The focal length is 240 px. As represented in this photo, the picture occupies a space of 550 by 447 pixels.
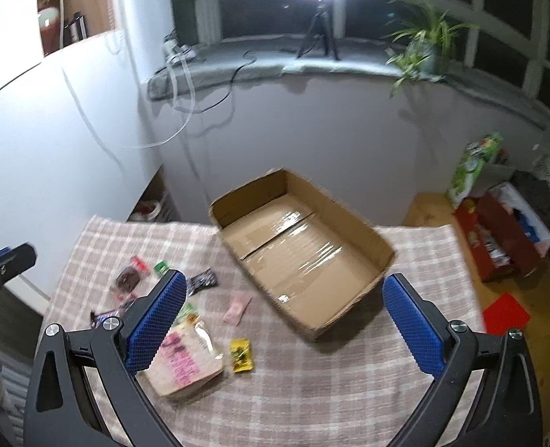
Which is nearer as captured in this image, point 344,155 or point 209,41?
point 344,155

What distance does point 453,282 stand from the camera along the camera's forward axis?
309 mm

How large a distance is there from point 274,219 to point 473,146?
72.1 cm

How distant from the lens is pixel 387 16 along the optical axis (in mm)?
833

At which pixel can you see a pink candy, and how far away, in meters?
(238, 309), 0.318 meters

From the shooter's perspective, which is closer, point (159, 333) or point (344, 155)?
point (159, 333)

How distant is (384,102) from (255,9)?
968mm

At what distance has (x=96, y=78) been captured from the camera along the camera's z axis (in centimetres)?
38.9

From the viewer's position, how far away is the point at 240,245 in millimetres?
387

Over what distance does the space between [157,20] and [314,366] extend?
3.355 feet

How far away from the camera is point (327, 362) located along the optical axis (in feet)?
0.871

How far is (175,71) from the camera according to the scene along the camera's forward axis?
0.559 m

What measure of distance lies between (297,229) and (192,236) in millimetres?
184

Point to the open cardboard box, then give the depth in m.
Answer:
[379, 241], 0.318 m

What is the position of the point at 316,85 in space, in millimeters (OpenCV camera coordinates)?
(108, -362, 553)

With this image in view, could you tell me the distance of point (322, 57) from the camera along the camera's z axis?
0.568 m

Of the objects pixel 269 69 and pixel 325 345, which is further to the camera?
pixel 269 69

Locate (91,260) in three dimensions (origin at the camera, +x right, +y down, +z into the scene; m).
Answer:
(-0.371, 0.083, 0.377)

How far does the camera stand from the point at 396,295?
9.6 cm
